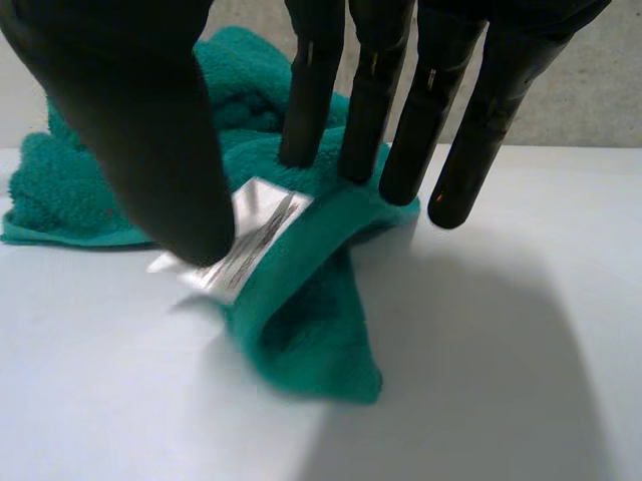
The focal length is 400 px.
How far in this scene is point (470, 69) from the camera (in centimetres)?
49.1

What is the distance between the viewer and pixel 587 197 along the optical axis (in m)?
0.34

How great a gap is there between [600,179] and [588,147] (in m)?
0.11

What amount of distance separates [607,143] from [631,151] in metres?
0.03

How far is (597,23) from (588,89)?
0.07 metres

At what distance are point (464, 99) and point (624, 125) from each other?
180 mm

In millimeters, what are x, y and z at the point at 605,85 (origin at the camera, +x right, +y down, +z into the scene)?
(328, -173, 446)

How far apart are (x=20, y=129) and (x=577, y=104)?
34.16 inches

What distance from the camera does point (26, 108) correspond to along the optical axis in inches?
27.68

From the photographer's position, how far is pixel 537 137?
490 millimetres

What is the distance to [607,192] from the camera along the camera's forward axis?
347 mm

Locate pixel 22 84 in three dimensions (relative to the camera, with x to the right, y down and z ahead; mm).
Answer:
(-524, -272, 695)

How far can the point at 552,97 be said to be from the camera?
1.539 ft

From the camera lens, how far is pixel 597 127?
463 millimetres

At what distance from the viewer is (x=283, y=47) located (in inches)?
22.48

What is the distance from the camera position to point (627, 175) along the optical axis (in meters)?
0.38

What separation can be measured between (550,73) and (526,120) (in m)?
0.06

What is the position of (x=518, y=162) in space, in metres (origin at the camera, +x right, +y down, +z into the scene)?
(0.221, -0.082, 0.433)
